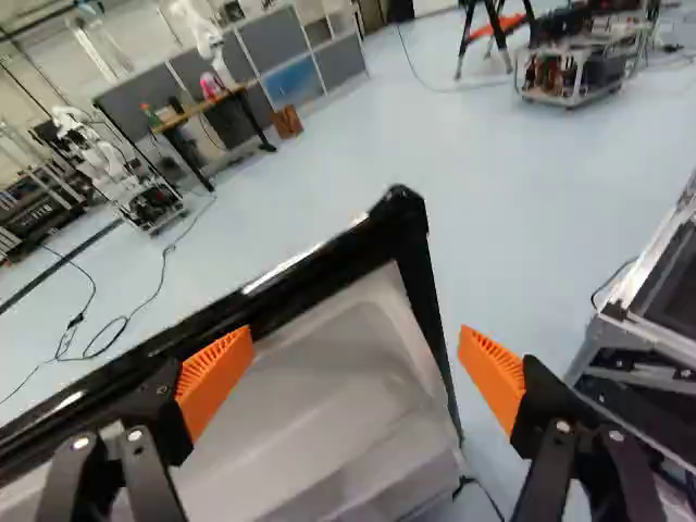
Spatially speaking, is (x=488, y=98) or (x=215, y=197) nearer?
(x=488, y=98)

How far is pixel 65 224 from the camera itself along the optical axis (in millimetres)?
4299

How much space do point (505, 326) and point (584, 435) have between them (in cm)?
94.6

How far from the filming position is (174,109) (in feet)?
9.093

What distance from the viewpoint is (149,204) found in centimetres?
255.8

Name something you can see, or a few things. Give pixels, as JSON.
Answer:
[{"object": "door", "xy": [337, 401]}]

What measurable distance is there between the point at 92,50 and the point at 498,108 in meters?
4.467

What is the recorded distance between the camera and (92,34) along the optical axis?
278.5cm

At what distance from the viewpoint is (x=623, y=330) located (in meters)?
0.306

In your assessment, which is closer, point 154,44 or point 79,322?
point 79,322

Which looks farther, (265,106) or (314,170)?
(265,106)

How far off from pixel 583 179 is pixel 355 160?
5.404 ft

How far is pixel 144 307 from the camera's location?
71.56 inches

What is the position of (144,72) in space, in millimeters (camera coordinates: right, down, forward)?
(-2181, -2017, 2549)

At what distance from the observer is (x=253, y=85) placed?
3.287 m

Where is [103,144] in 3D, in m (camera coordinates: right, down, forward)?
(-2.127, -1.059, 2.101)

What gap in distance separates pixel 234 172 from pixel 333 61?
7.310ft

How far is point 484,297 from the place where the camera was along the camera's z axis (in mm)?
1040
